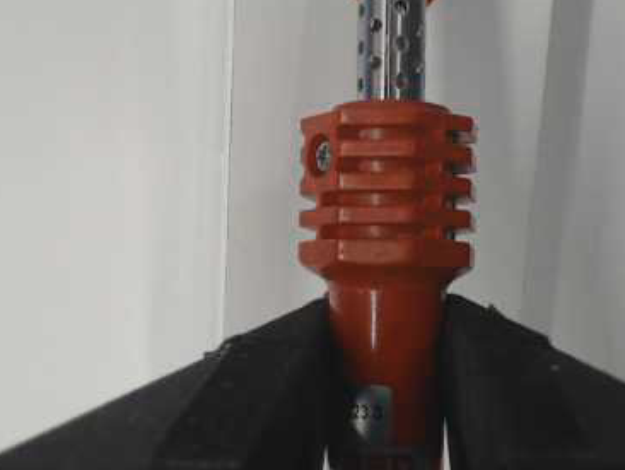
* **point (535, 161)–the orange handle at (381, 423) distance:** 95 millimetres.
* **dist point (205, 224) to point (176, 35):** 36 millimetres.
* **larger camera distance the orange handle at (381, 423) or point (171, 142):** Point (171, 142).
